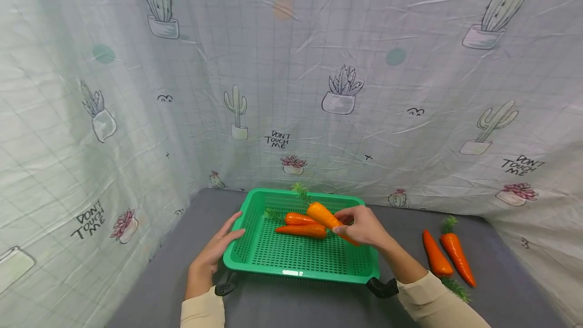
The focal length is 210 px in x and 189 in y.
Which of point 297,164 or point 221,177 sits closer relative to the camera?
point 297,164

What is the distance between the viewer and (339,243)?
623 millimetres

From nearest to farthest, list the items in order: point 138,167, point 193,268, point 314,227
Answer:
point 193,268 → point 138,167 → point 314,227

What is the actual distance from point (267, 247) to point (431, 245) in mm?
463

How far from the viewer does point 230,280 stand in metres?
0.454

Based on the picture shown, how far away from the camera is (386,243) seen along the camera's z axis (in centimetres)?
41.1

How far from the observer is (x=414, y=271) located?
373mm

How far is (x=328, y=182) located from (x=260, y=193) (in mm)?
223

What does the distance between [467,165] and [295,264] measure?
1.831 ft

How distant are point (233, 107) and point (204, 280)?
1.477 ft

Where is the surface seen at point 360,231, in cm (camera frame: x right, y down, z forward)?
(13.5, 14.7, 43.2)

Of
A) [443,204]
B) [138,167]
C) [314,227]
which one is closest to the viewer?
[138,167]

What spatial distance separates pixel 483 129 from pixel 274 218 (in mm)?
608

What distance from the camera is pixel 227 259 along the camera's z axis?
0.468 m

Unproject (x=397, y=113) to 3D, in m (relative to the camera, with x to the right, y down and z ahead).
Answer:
(0.250, -0.139, 0.514)

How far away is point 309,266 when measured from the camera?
0.568 metres

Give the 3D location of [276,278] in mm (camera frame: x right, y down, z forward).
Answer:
(-43, 308, 530)

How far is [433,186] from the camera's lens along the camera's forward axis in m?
0.655

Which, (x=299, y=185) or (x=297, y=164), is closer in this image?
(x=299, y=185)

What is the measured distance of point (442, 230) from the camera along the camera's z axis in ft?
2.156

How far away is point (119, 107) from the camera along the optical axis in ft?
1.518

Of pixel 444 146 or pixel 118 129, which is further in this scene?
pixel 444 146

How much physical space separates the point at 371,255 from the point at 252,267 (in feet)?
0.895
